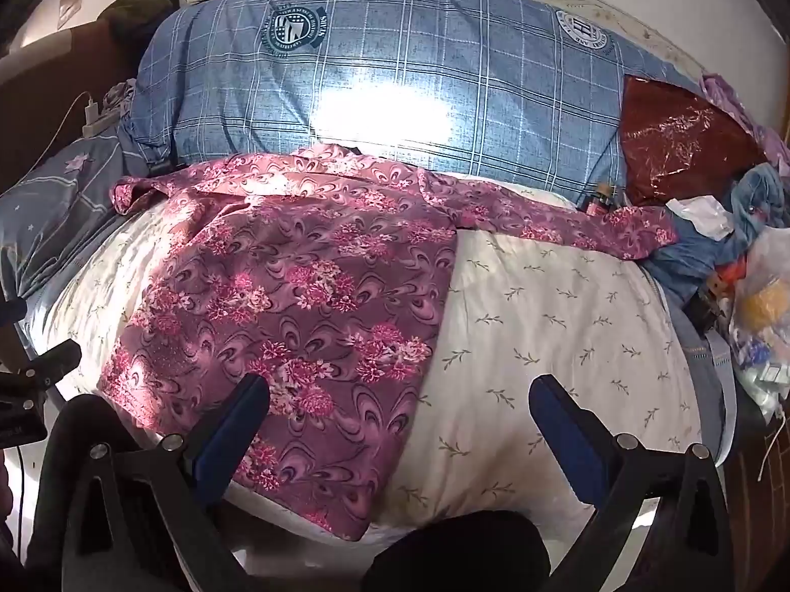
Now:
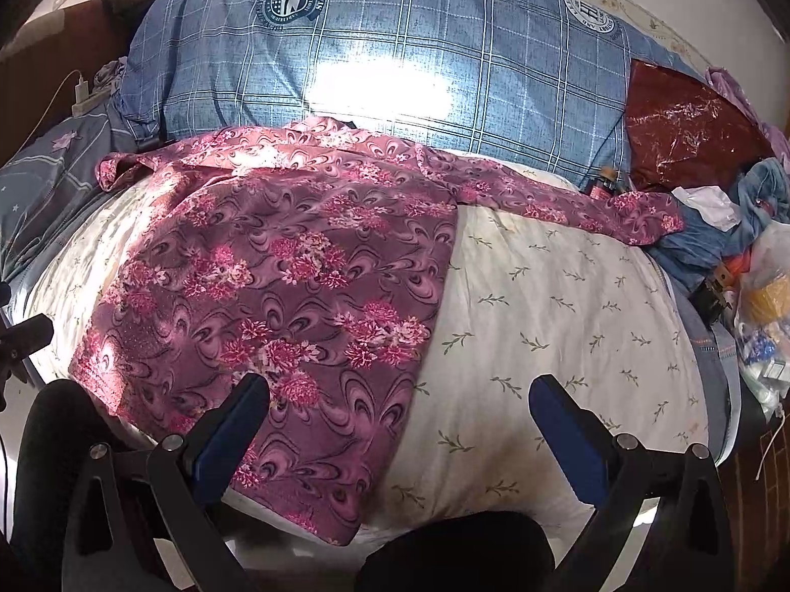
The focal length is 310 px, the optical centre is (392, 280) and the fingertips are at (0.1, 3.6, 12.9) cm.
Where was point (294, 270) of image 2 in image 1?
[308, 296]
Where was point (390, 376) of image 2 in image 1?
[396, 390]
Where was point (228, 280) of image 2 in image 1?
[247, 305]
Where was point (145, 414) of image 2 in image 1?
[174, 425]
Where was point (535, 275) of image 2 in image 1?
[529, 295]
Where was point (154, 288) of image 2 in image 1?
[179, 312]
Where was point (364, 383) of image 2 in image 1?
[373, 396]
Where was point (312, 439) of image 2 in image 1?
[328, 446]
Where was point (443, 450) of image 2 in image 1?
[444, 454]
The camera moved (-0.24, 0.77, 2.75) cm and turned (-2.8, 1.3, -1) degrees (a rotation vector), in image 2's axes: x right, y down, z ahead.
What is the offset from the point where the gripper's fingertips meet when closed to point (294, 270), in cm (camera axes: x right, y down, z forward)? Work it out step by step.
Same point in image 1: (308, 296)
Lens distortion: small
Without the rotation = (308, 296) rotated by (2.8, -1.3, 1) degrees = (300, 279)
Shift in y = 279 − 270 = 9 px, too small to triangulate
Estimated depth ≈ 24.0 cm
Right of the camera ≈ -7.9 cm
Down from the camera ≈ -0.8 cm
Offset = (right, down, depth) − fingertips = (-7.9, -0.8, 24.0) − (0.1, 3.6, 12.9) = (-8.0, -4.4, 11.1) cm
Between the fingers? no
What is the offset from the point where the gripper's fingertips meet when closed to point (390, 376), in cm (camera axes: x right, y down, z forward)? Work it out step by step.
Same point in image 1: (396, 390)
Lens distortion: small
Without the rotation = (396, 390) rotated by (2.8, -1.3, 1) degrees = (387, 373)
Shift in x = 387 − 390 = -3 px, too small to triangulate
Estimated depth ≈ 19.7 cm
Right of the camera ≈ -0.1 cm
Down from the camera ≈ 6.4 cm
Offset = (right, down, depth) − fingertips = (-0.1, 6.4, 19.7) − (0.1, 3.6, 12.9) = (-0.2, 2.8, 6.8) cm
Between the fingers? no
